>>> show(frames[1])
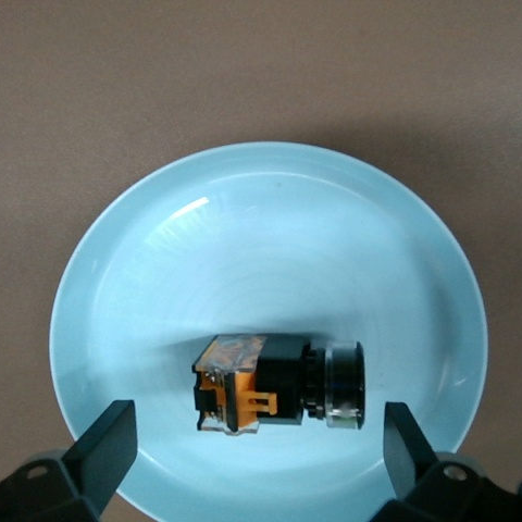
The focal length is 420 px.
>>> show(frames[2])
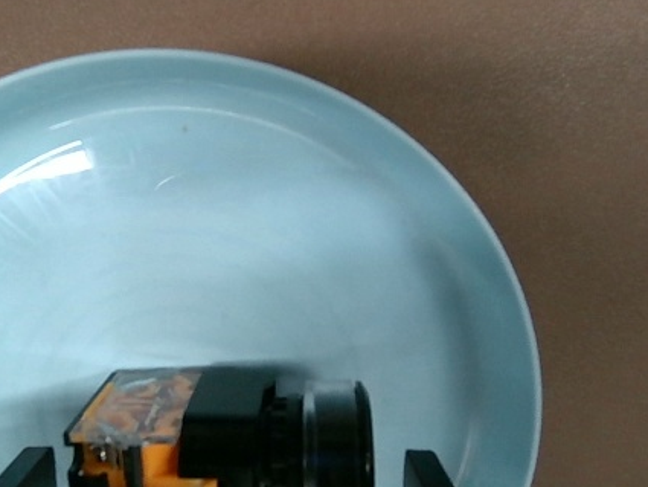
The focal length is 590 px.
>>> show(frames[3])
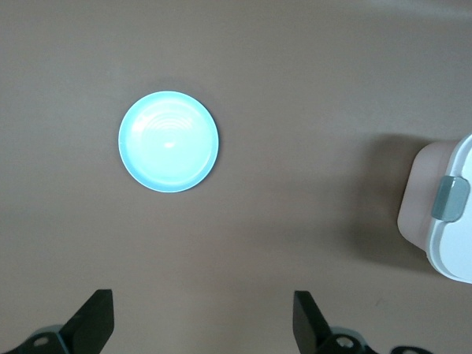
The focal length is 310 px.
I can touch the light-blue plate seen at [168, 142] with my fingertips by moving 9 centimetres to the left, 12 centimetres up and 42 centimetres forward.
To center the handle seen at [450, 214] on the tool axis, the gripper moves 34 centimetres to the right and 1 centimetre up.
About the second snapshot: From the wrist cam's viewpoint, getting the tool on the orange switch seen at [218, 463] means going up.
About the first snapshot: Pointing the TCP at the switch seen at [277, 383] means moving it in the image up.
